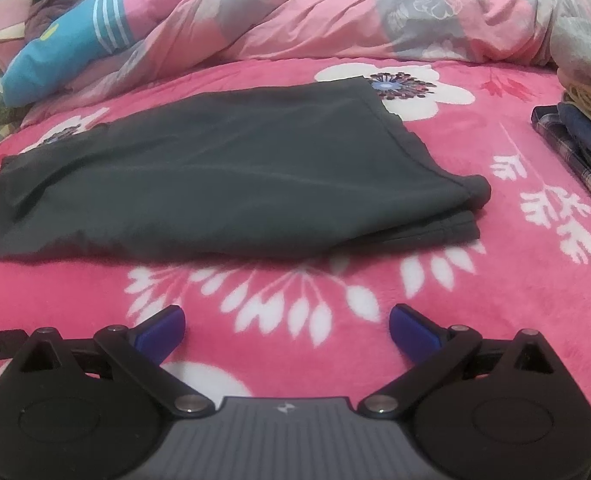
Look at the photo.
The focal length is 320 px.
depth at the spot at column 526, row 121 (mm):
289
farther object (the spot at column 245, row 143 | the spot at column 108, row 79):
spot at column 108, row 79
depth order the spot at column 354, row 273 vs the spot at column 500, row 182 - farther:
spot at column 500, row 182
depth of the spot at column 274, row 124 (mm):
298
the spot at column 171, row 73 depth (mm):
591
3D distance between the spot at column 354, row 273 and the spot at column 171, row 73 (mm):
639
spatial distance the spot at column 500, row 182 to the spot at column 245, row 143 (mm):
214
